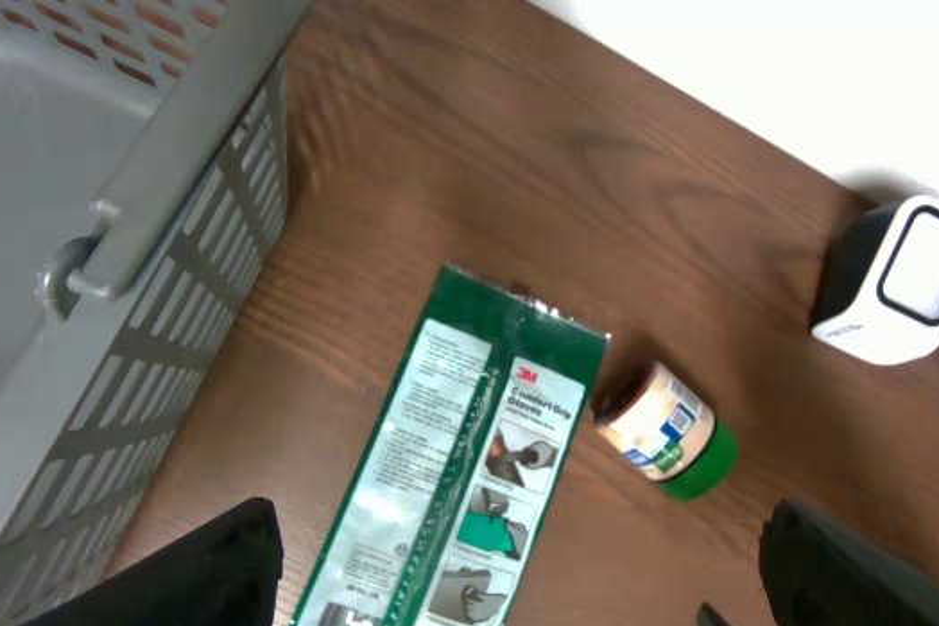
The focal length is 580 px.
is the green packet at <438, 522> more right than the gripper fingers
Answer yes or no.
no
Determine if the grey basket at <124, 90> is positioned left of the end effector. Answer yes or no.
yes
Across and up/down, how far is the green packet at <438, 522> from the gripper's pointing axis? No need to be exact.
Left 6 cm and down 22 cm.
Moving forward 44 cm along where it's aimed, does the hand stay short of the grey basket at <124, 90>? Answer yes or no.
no
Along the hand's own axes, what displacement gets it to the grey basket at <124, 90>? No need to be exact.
Left 26 cm, up 4 cm and forward 33 cm.
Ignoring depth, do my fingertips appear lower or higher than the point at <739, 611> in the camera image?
Higher.
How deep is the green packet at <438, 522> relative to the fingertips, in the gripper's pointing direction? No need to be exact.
Approx. 22 cm.
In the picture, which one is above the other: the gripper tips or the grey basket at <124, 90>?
The grey basket at <124, 90>.
